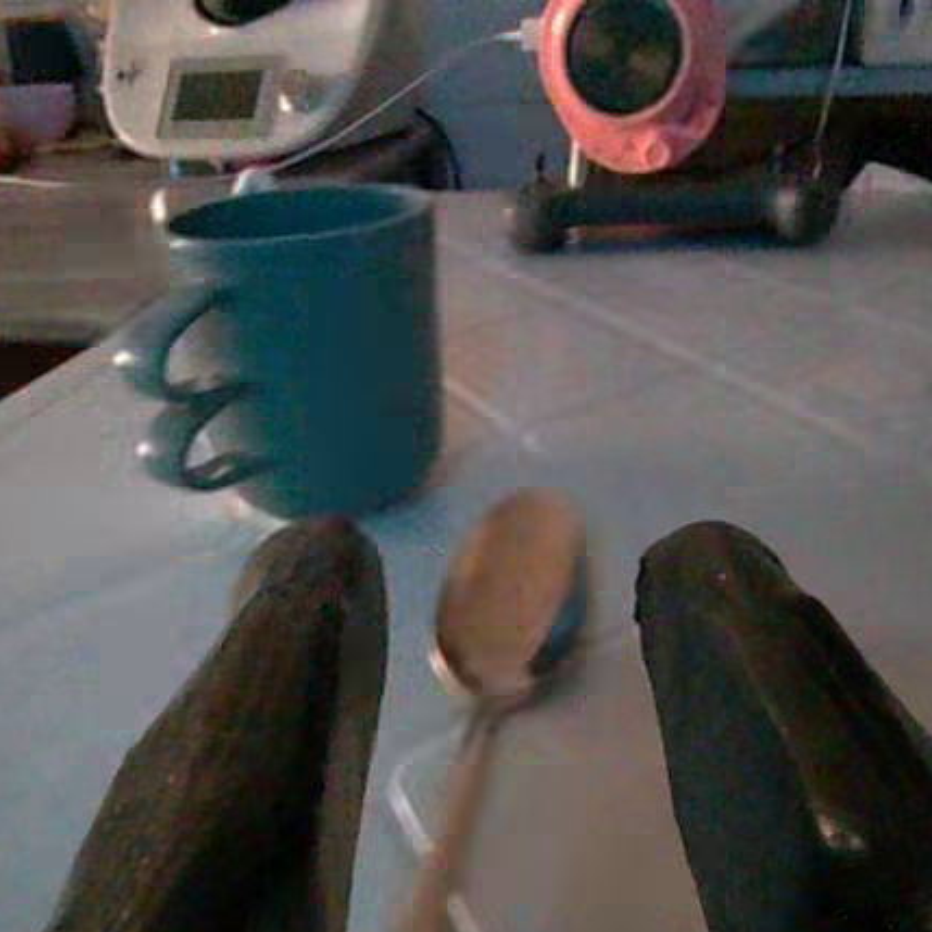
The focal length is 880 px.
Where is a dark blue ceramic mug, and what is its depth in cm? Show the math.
Pixel: (307, 350)
Edge pixels: (114, 351), (439, 351)
Size in the image = 439 - 114 = 325 px
Physical size ≈ 8.9 cm
Depth = focal length · physical size / size in the image = 880 · 8.9 / 325 = 24.1 cm
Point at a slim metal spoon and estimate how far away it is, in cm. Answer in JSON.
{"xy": [492, 655], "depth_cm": 20.1}
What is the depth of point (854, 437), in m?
0.311
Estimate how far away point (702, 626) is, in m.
0.083
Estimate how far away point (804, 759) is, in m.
0.064
